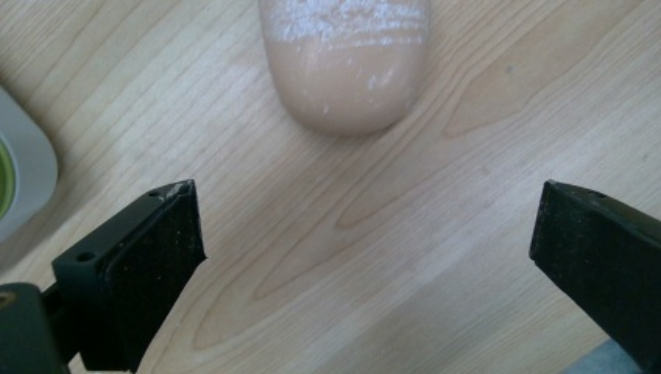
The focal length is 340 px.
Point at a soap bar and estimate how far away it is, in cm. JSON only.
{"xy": [348, 63], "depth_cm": 10.8}
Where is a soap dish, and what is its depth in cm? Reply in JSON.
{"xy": [19, 179], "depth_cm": 11.5}
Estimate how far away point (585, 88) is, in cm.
13.5
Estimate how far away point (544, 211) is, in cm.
8.5
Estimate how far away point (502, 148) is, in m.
0.14
